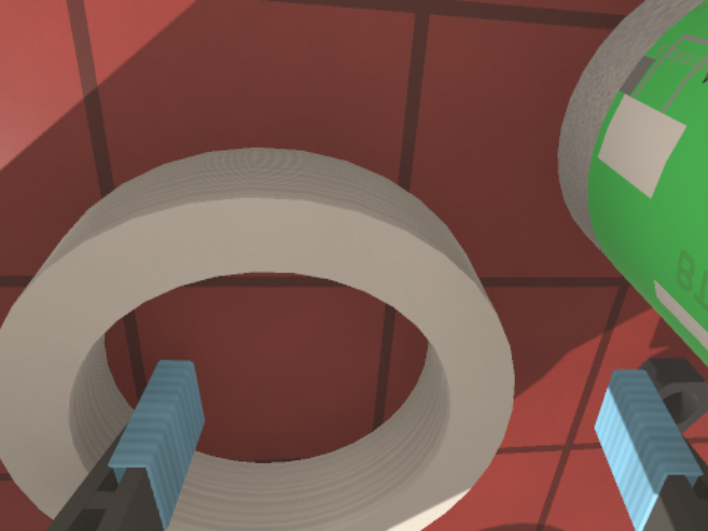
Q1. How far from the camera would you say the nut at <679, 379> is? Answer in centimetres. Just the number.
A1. 14.5

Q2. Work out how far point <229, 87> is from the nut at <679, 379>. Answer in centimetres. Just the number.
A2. 13.1

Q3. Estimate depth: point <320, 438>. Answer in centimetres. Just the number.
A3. 15.6

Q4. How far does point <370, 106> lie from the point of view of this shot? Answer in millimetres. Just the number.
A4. 111

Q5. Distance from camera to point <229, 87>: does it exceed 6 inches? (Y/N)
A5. N.

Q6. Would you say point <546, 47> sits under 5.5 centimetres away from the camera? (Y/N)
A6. N.

